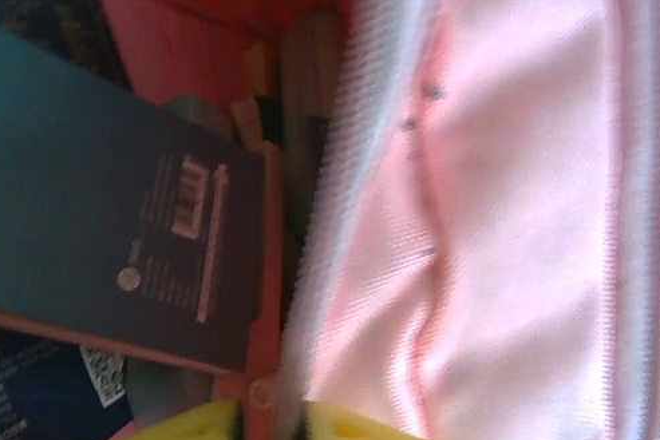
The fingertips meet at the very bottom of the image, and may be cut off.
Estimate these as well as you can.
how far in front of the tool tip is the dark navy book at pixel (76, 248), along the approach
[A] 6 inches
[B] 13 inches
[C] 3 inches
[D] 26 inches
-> C
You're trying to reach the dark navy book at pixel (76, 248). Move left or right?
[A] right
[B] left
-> B
